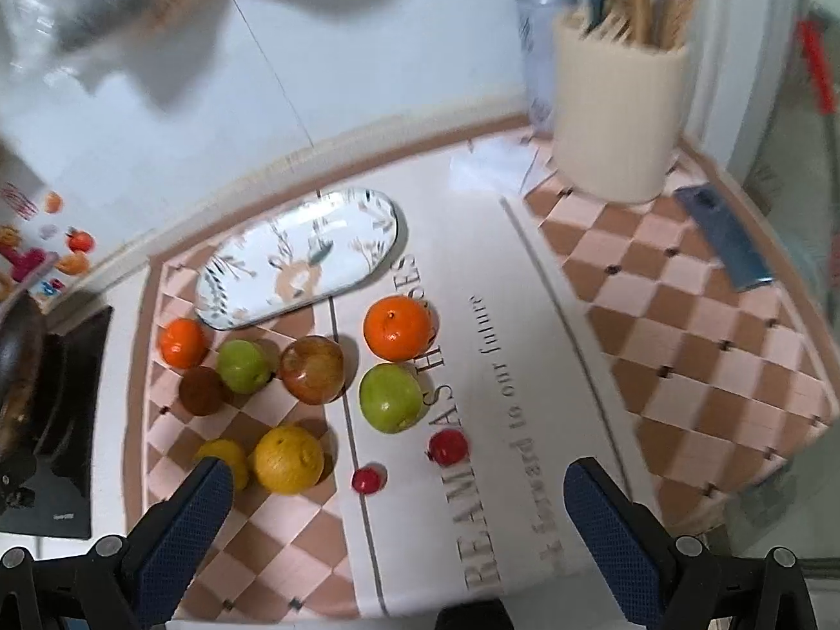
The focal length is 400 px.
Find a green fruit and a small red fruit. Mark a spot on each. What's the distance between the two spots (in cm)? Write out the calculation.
Green fruit: pixel (388, 392), depth ≈ 33.2 cm
Small red fruit: pixel (449, 447), depth ≈ 31.9 cm
Gap in the image plane ≈ 6.8 cm
Depth gap = 33.2 - 31.9 = 1.3 cm
Straight-line distance = √(gap in the image plane² + depth gap²) = √(6.8² + 1.3²) = 6.9 cm
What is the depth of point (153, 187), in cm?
49.9
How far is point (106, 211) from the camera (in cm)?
49.9
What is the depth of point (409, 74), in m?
0.447
